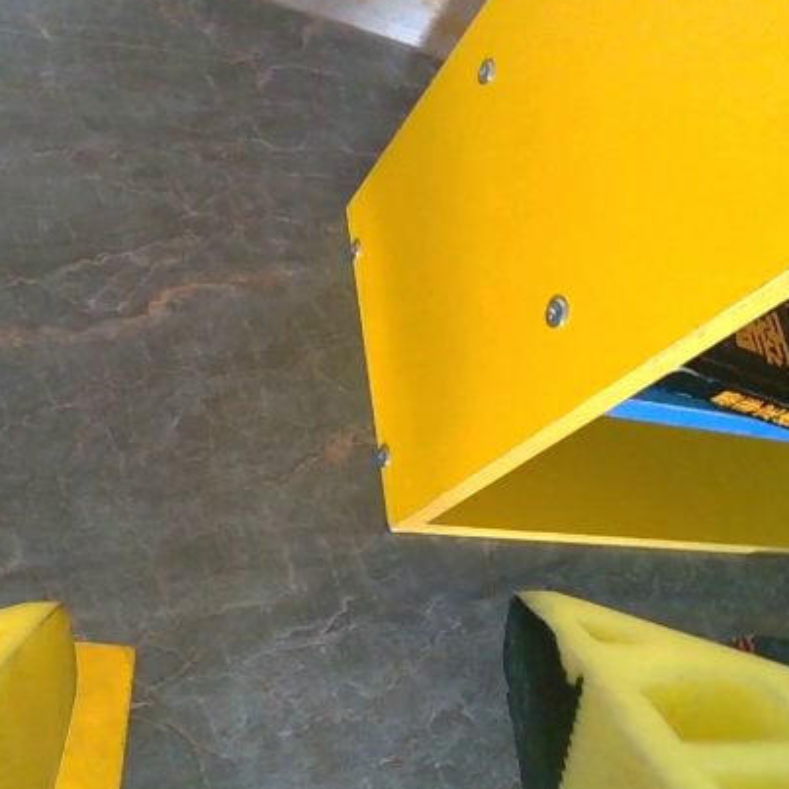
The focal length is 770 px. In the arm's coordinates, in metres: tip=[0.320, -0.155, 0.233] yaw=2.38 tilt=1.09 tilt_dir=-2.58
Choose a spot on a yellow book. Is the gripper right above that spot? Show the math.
Yellow book: pixel (92, 725)
Spot straight below the gripper: (34, 776)
Gap right in the picture ≈ 0.015 m
Gap up in the picture ≈ 0.014 m
Picture right, in the arm's axes = (cos(yaw), sin(yaw)) = (cos(2.38), sin(2.38)) = (-0.724, 0.690)
Picture up, in the arm's axes = (-sin(yaw), cos(yaw)) = (-0.690, -0.724)
Move = gap right × picture right + gap up × picture up = 0.015 × (-0.724, 0.690) + 0.014 × (-0.690, -0.724) = (-0.021, 0.000) m
Target = tip + move = (0.320, -0.155) + (-0.021, 0.000) = (0.299, -0.155) m
Length of the move = √((-0.021)² + 0.000²) = 0.021 m
Lined up (within 0.02 m)? 0.021 ≥ 0.02, so no
